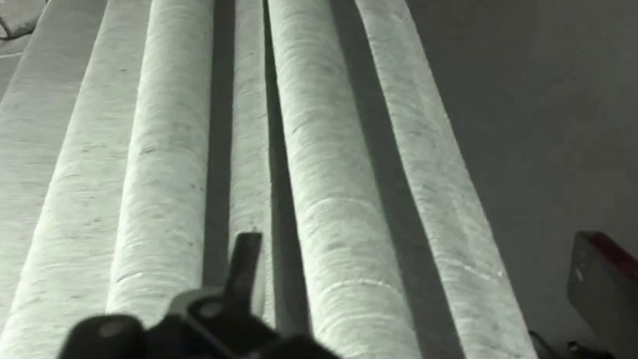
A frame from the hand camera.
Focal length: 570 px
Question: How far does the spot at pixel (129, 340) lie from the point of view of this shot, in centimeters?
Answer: about 10.4 cm

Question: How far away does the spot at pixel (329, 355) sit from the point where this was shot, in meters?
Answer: about 0.094 m

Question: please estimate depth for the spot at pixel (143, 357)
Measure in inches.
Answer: about 4.2 in

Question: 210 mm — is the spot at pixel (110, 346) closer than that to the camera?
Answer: yes

